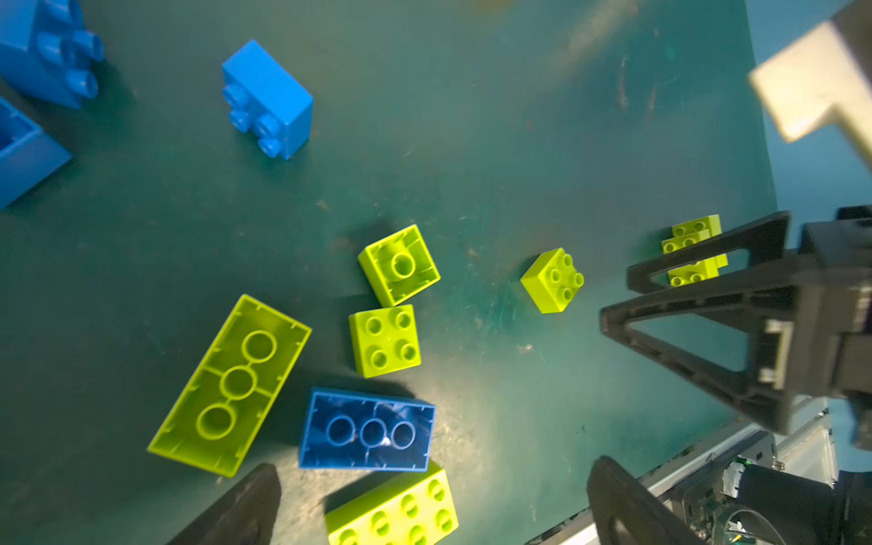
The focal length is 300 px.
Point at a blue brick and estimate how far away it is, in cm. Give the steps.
Pixel: (364, 432)
Opposite edges: (305, 427), (430, 442)
Size in pixels = √((430 − 305)² + (442 − 427)²) = 126 px
True size ≈ 6.3 cm
Distance = focal length × true size / size in pixels = 300 × 6.3 / 126 = 15.0 cm
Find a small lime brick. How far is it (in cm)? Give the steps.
Pixel: (552, 280)
Opposite edges: (531, 296), (574, 267)
Size in pixels = √((574 − 531)² + (296 − 267)²) = 52 px
True size ≈ 3.7 cm
Distance = focal length × true size / size in pixels = 300 × 3.7 / 52 = 21.3 cm
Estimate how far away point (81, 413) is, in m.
0.123
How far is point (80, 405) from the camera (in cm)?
12.3
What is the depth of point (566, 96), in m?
0.262
